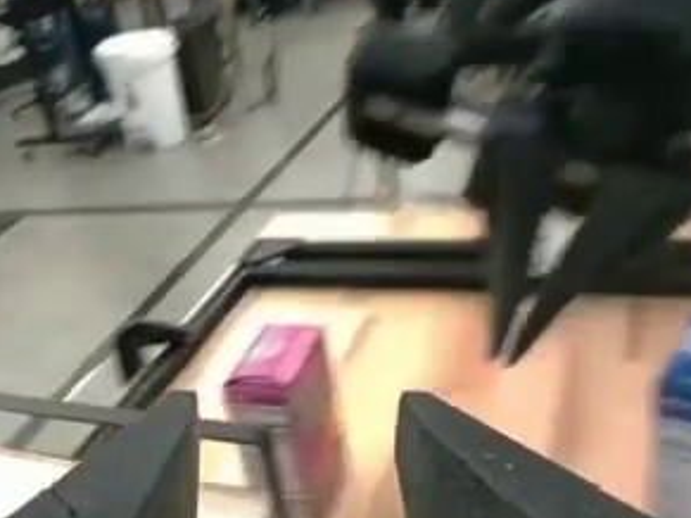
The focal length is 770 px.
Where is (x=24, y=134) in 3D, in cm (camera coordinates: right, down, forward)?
(-210.9, -82.3, 484.3)

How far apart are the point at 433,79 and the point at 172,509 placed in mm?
234

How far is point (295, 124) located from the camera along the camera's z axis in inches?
170.91

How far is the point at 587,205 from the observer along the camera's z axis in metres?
0.304

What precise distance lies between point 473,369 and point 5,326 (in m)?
2.437

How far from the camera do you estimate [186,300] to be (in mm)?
2670

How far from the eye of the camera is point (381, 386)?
63.2cm

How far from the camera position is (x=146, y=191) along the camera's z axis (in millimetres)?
3744

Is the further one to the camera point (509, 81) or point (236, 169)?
point (236, 169)

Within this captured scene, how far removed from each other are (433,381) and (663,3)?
42.4cm

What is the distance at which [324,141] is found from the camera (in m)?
4.013

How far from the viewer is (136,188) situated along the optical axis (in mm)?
3797

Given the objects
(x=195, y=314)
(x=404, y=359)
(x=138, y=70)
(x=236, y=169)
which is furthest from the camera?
(x=138, y=70)

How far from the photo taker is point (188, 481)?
88 mm

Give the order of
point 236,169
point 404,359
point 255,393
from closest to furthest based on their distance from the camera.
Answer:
point 255,393 → point 404,359 → point 236,169

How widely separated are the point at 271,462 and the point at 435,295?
46.0 cm

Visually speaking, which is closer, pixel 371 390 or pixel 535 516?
pixel 535 516

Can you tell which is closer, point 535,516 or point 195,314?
point 535,516

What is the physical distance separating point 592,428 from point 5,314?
2.645m

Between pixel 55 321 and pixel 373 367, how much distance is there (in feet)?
7.437

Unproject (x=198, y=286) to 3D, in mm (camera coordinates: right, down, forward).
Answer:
(-541, 101, 2760)

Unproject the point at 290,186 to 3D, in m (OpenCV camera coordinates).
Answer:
(-0.261, -0.327, 3.531)

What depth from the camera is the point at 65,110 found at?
4.641 metres
